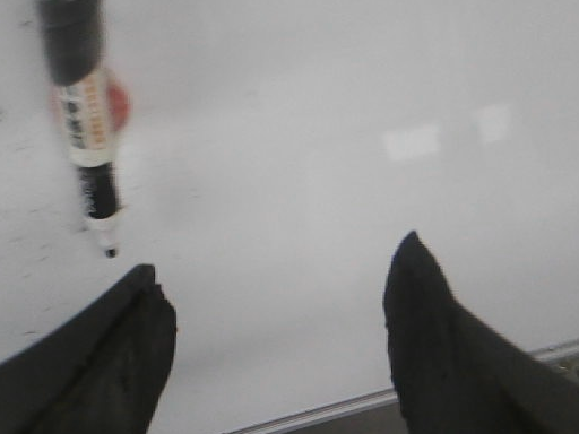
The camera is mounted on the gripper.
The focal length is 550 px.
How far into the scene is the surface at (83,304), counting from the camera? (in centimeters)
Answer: 30.4 centimeters
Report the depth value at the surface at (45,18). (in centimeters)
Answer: 17.5 centimeters
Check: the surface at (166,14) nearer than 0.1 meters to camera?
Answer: no
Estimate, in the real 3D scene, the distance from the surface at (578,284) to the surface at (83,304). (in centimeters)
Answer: 30.3 centimeters
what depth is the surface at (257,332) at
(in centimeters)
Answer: 34.5 centimeters
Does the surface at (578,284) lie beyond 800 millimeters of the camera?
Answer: no
